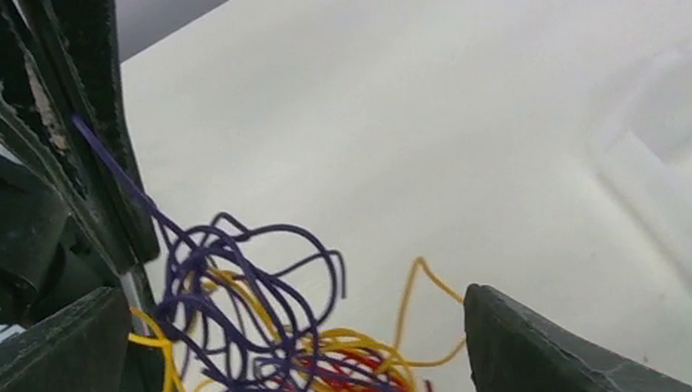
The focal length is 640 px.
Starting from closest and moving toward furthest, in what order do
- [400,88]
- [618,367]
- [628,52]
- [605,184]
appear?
[618,367] < [605,184] < [628,52] < [400,88]

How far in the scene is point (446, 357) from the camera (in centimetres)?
38.2

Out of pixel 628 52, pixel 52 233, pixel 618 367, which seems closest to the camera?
pixel 618 367

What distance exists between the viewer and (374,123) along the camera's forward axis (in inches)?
19.88

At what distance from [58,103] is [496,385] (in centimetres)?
10.3

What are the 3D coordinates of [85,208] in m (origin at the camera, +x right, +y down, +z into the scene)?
(-0.058, 0.003, 0.140)

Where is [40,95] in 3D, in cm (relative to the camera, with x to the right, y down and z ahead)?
(-6.0, -2.0, 12.4)

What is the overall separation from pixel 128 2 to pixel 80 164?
58.6cm

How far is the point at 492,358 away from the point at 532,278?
28.2 centimetres

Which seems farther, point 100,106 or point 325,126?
point 325,126

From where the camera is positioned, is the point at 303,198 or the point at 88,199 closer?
the point at 88,199

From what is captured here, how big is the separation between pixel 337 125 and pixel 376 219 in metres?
0.099

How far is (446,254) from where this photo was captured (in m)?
0.422

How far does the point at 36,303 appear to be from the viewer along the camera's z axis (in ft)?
1.303

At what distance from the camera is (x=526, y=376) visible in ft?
0.358

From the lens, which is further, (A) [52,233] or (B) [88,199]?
(A) [52,233]

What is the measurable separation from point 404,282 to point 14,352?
1.102ft

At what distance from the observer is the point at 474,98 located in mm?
491

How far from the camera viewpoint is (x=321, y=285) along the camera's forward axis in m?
0.434

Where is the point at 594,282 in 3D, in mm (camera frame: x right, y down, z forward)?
(145, 51, 385)

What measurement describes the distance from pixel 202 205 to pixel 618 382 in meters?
0.444

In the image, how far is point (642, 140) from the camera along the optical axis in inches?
16.00

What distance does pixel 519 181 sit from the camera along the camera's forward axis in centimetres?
43.9
